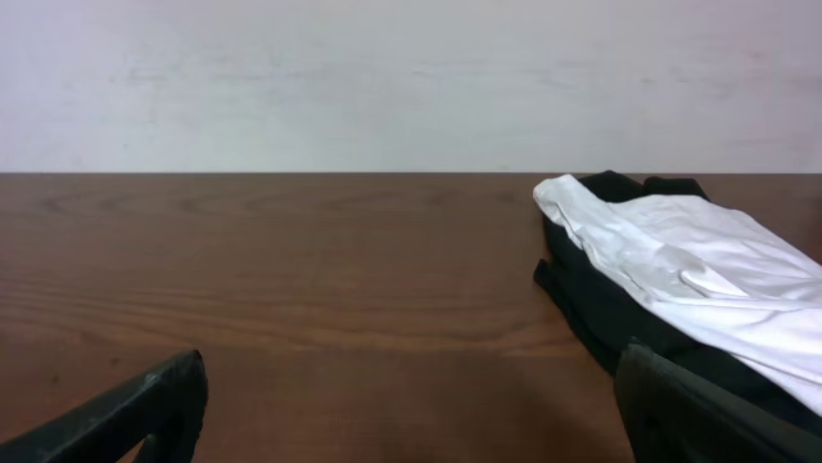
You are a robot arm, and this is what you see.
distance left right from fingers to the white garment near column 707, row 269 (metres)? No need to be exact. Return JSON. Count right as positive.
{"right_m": 0.25}
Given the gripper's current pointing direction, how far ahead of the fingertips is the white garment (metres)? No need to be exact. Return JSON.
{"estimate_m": 0.23}
